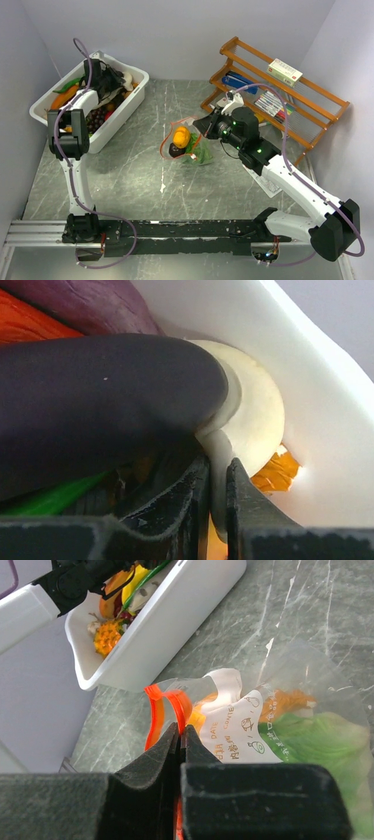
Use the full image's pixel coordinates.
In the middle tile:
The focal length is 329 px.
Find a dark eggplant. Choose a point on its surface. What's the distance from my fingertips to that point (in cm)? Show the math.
Where the fingertips would meet: pixel (219, 463), depth ≈ 14.9 cm
Dark eggplant: pixel (64, 407), depth ≈ 9.0 cm
Ahead = object depth - fingertip depth = 9.0 - 14.9 = -5.9 cm
Right of the fingertips ≈ -4.0 cm
Down from the fingertips ≈ -2.2 cm
Total distance = √(ahead² + right² + down²) = √((-5.9)² + (-4.0)² + (-2.2)²) = 7.5 cm
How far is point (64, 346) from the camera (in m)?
0.095
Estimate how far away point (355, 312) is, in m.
0.268
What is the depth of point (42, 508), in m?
0.116
